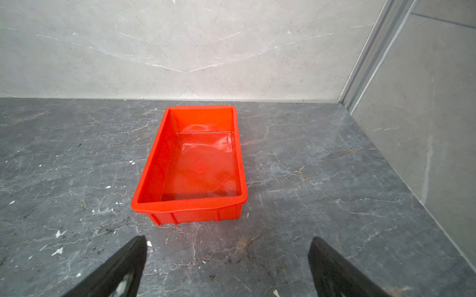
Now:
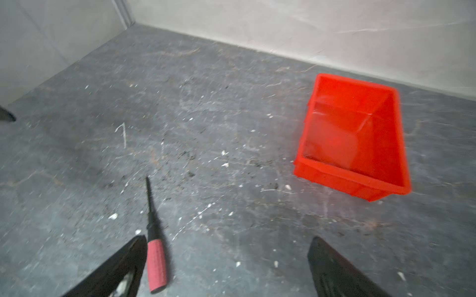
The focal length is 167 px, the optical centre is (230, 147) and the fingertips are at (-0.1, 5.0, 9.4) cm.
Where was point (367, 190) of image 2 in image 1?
[224, 211]
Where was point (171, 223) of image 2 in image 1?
out of view
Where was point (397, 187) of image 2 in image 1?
[239, 197]
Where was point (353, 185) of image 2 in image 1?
[211, 211]
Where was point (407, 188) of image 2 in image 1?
[245, 195]
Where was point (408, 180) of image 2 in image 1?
[244, 186]
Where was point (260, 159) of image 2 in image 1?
[114, 221]
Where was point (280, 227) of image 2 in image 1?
out of view
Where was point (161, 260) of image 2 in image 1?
out of view
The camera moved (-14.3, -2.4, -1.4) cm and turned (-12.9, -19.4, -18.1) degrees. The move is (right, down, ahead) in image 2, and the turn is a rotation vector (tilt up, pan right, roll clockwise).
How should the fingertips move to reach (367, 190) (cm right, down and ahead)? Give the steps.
Match in image 1: (224, 211)
Lens distortion: small
Corrected for the turn = (224, 211) rotated by (12.9, 19.4, 18.1) degrees = (266, 176)
Shift in x = 266 − 367 = -101 px
Pixels from centre = 266 − 230 = 36 px
Depth = (focal length × move right − pixels from centre × move ahead) ÷ shift = (167 × (-14.3) − 36 × (-1.4)) ÷ (-101) = (-2388.1 − (-50.4)) ÷ (-101) = -2337.7 ÷ (-101) = 23.1 cm
Right of the camera ≈ 19.0 cm
Down from the camera ≈ 5.7 cm
Offset = (right, down, depth) − fingertips = (19.0, 5.7, 23.1) − (-0.1, 5.0, 9.4) = (19.1, 0.7, 13.7) cm
Between the fingers? no
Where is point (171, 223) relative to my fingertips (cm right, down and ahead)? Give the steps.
Match in image 1: out of view, so can't triangulate
Depth ≈ 25.6 cm
Right of the camera ≈ -8.9 cm
Down from the camera ≈ 10.9 cm
Offset = (right, down, depth) − fingertips = (-8.9, 10.9, 25.6) − (-0.1, 5.0, 9.4) = (-8.8, 5.9, 16.2) cm
Between the fingers? no
